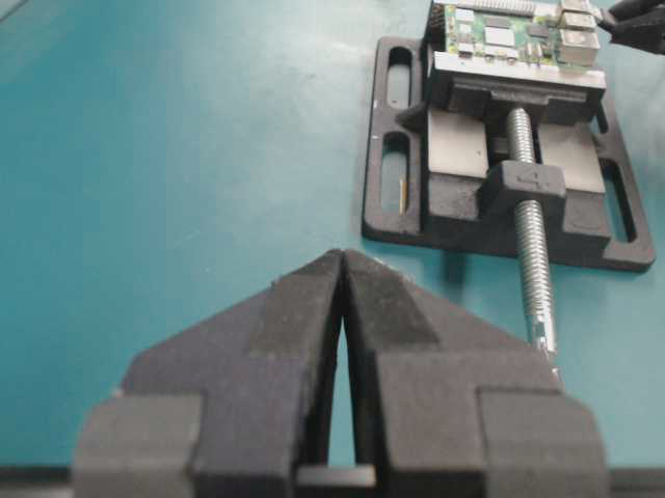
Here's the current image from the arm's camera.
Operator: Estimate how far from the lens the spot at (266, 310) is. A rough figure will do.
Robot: 4 inches
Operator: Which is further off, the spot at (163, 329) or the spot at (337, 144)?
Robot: The spot at (337, 144)
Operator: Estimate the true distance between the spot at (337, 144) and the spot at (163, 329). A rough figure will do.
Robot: 7 inches
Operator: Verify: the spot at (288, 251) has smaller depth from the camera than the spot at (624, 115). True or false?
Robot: True
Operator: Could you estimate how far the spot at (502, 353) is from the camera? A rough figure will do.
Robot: 3 inches
